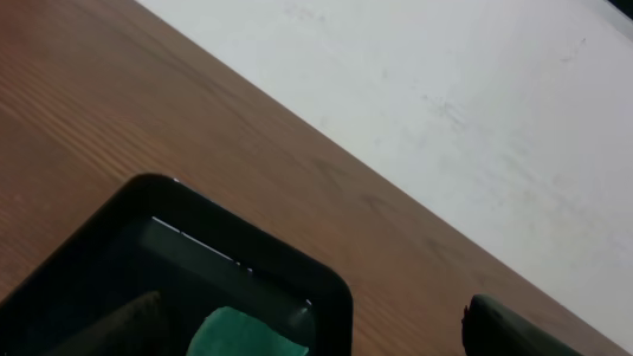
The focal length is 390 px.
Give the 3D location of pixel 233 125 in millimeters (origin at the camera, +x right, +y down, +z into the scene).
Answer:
(-104, -65, 481)

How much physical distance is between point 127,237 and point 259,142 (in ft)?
0.786

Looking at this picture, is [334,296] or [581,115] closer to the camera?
[334,296]

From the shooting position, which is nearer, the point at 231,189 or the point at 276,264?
the point at 276,264

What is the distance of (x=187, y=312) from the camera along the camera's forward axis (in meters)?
0.259

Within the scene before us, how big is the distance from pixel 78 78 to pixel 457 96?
473 millimetres

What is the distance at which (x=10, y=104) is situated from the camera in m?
0.307

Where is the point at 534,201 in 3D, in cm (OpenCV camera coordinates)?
(34.1, 3.7, 59.9)

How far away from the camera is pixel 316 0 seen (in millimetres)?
534

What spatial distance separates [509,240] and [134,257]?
1.913ft

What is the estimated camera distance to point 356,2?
526mm

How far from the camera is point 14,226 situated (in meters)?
0.239

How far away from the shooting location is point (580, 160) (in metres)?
0.560

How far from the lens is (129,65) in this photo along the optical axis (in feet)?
1.476

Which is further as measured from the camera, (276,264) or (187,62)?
(187,62)

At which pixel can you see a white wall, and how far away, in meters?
(469,107), 0.556 meters

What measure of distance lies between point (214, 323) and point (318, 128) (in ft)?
1.387

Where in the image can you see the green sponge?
[240, 350]

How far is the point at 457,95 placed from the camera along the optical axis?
55.2 centimetres
